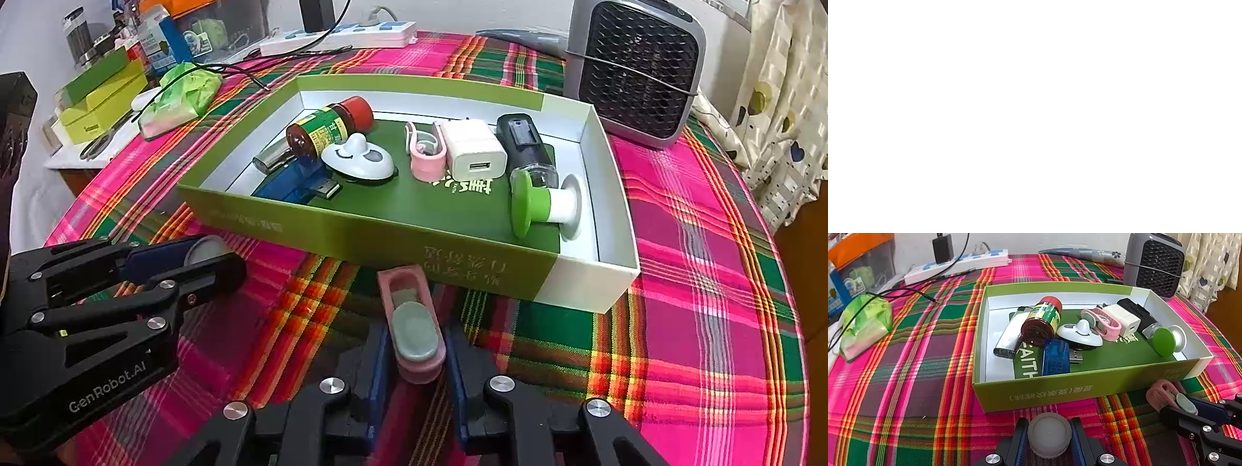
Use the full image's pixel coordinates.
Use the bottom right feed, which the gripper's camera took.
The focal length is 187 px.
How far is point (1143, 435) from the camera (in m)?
0.128
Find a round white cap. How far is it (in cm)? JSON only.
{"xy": [1050, 440], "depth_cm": 11.1}
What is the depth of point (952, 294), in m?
0.252
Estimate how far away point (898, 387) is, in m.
0.140
